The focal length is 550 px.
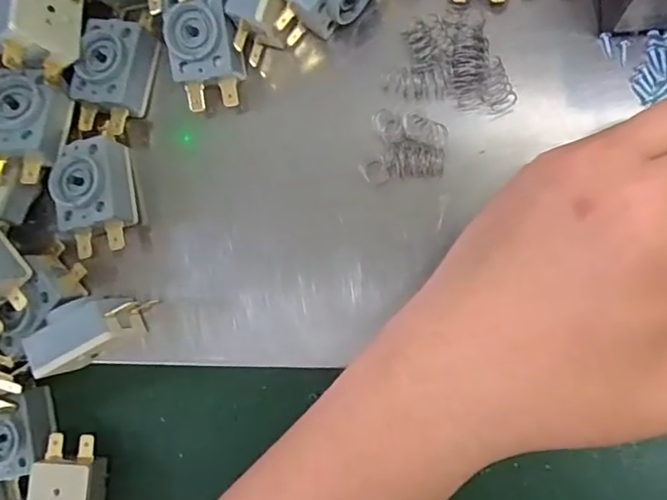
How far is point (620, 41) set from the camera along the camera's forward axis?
202 millimetres

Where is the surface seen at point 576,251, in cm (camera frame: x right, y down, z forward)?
(6.2, 0.0, 13.7)

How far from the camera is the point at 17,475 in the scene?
260 mm

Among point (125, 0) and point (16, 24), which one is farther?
point (125, 0)

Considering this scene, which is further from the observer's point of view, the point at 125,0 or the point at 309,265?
the point at 125,0

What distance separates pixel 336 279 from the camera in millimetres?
221

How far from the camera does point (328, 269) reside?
22.2 centimetres

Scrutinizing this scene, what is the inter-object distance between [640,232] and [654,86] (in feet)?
0.34

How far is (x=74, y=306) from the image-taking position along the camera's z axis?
236 millimetres

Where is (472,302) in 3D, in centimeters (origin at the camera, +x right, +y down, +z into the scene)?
(4.1, 1.5, 16.1)

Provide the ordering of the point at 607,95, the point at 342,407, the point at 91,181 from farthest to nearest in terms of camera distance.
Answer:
the point at 91,181
the point at 607,95
the point at 342,407

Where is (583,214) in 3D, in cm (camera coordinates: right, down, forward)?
(6.3, -0.9, 13.6)

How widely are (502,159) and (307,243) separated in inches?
3.35

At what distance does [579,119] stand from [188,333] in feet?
0.59

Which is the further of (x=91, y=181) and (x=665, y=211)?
(x=91, y=181)

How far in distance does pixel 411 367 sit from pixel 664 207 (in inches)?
3.19

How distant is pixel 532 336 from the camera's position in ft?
0.47

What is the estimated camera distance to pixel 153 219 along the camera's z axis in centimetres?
24.7

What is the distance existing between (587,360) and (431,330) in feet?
0.15

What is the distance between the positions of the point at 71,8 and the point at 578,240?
0.22 m

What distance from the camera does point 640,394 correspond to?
5.72 inches

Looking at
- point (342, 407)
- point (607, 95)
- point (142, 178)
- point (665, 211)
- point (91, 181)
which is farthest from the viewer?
point (142, 178)

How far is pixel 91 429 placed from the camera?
10.20 inches
